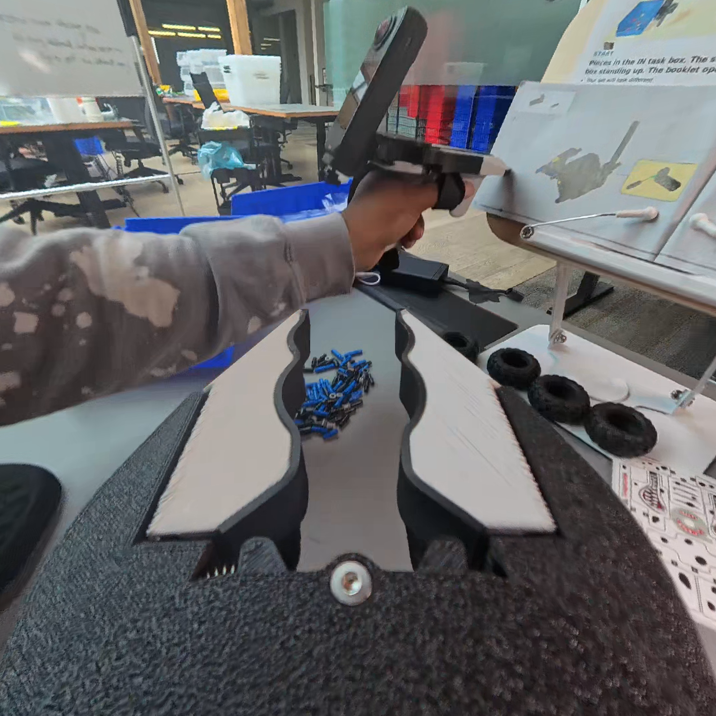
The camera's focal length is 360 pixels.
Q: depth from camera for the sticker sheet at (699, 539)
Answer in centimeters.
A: The depth is 27.9 centimeters.
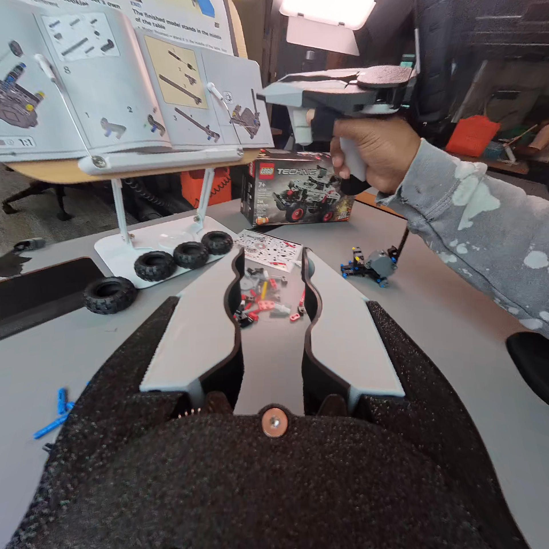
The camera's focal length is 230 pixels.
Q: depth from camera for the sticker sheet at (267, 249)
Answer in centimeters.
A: The depth is 45.4 centimeters.
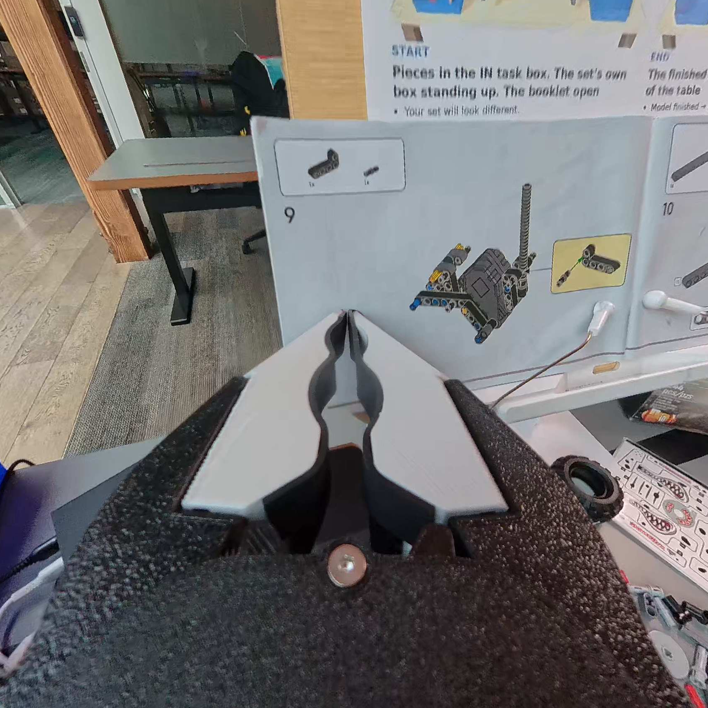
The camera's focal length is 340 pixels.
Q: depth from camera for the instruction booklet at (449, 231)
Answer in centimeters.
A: The depth is 15.4 centimeters.
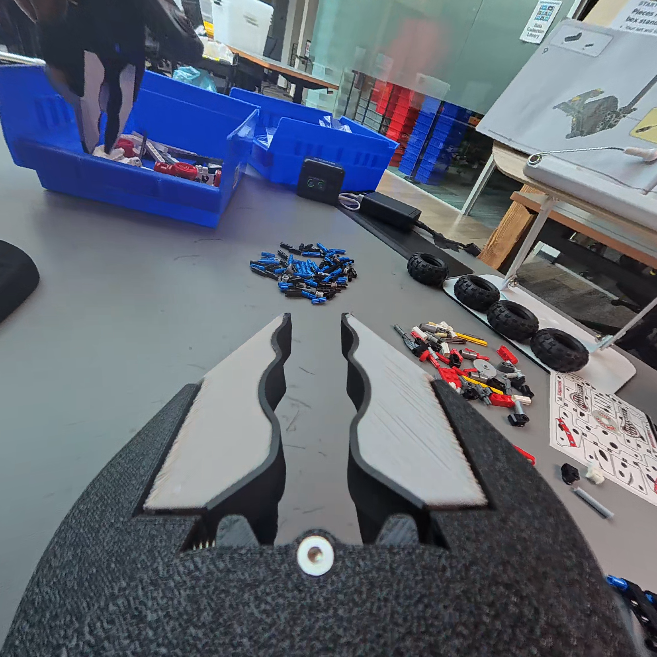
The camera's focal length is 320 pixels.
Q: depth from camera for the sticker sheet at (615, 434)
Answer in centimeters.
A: The depth is 30.0 centimeters.
